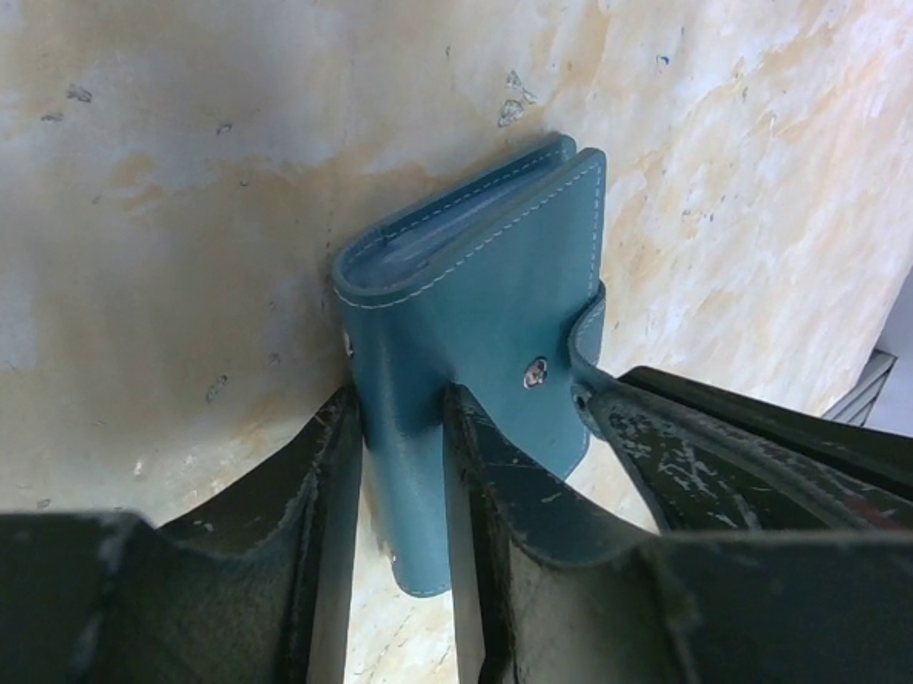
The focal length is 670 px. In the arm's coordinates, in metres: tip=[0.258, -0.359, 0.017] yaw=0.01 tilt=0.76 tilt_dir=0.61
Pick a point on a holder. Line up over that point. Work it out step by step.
Holder: at (489, 277)
Spot straight below the gripper: (398, 401)
Offset right in the picture ≈ 0.017 m
Offset up in the picture ≈ 0.029 m
Picture right, in the arm's axes = (cos(yaw), sin(yaw)) = (cos(0.01), sin(0.01)) = (1.000, 0.010)
Picture up, in the arm's axes = (-sin(yaw), cos(yaw)) = (-0.010, 1.000)
Move = offset right * picture right + offset up * picture up = 0.017 * (1.000, 0.010) + 0.029 * (-0.010, 1.000) = (0.017, 0.029) m
Target = tip + move = (0.258, -0.359) + (0.017, 0.029) = (0.275, -0.330) m
Distance to move = sqrt(0.017^2 + 0.029^2) = 0.034 m
Already lined up (within 0.02 m)? 0.034 >= 0.02, so no
